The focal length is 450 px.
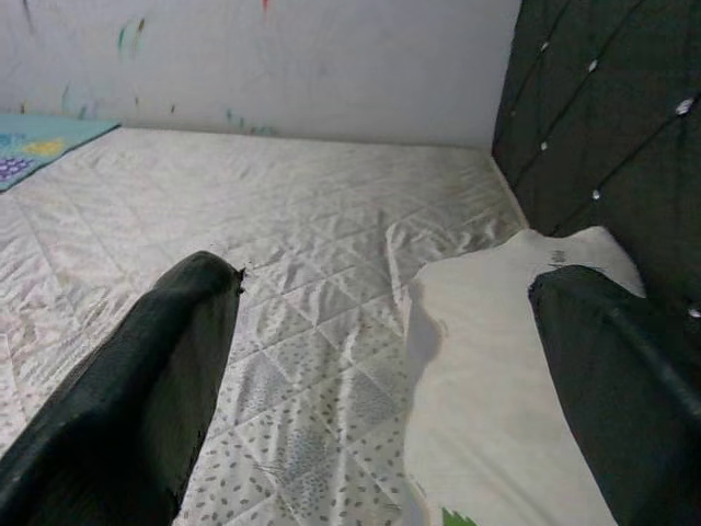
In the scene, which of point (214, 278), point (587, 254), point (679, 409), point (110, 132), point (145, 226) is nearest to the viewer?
point (679, 409)

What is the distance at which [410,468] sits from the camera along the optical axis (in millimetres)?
442

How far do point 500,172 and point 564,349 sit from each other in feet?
4.01

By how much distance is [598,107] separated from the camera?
72.7cm

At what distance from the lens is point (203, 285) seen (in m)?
0.08

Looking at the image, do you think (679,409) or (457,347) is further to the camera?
(457,347)

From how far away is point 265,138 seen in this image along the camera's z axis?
1.41 m

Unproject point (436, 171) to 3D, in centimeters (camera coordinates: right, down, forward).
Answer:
(23.5, -24.2, 123.0)

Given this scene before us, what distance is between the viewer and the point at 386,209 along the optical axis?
1.04 meters

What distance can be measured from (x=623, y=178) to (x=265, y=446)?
610 millimetres

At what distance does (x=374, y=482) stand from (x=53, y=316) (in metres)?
0.56

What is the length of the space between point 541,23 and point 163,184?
95.9cm

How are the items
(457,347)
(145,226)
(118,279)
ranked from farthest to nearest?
(145,226), (118,279), (457,347)

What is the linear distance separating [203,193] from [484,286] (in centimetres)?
75.6

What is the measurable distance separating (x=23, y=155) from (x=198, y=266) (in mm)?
1455

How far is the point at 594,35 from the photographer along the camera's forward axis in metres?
0.76

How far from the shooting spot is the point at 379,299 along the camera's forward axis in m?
0.77

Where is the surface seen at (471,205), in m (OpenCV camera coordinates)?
(0.289, -0.131, 1.074)

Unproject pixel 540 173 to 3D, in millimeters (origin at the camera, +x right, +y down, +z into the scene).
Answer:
(404, -184, 954)

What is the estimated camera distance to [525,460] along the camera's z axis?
0.36 meters

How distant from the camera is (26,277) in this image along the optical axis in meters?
0.79

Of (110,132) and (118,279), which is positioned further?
(110,132)

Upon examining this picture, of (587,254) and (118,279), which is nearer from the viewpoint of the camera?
(587,254)
